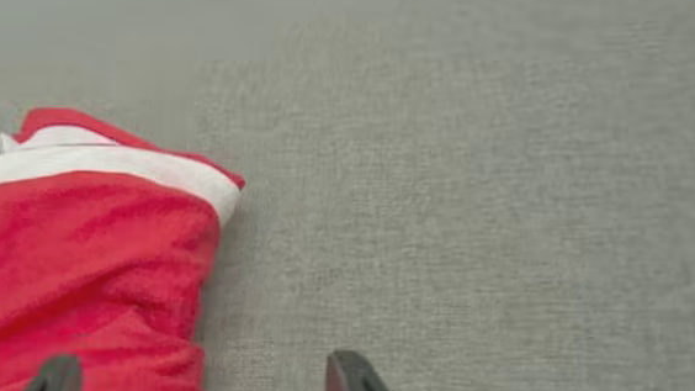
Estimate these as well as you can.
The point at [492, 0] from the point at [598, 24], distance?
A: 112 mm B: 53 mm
B
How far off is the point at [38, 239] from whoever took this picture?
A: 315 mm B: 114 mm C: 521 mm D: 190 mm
D
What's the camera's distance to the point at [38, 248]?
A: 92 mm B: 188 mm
B
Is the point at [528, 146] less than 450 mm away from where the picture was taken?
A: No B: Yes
B
